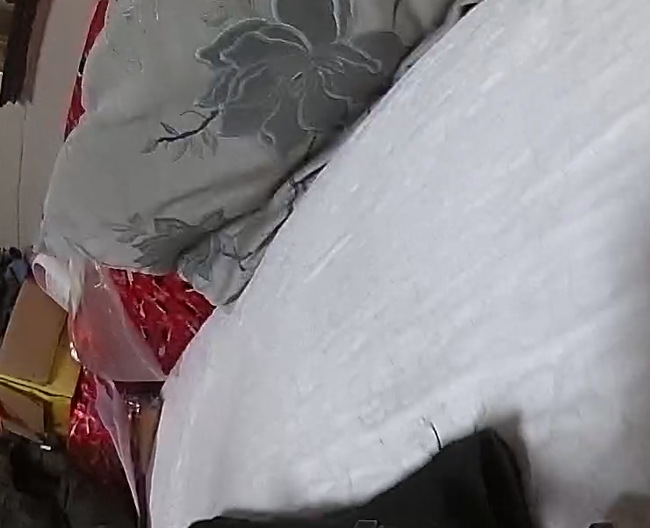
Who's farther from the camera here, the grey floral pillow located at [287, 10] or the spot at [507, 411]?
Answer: the grey floral pillow located at [287, 10]
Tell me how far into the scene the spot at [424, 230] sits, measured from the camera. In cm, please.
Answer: Its depth is about 25cm.
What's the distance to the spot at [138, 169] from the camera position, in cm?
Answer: I'd estimate 48cm.
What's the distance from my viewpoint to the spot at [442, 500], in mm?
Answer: About 164mm.
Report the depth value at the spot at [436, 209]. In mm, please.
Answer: I'd say 250mm.
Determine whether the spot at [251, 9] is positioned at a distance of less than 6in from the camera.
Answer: No
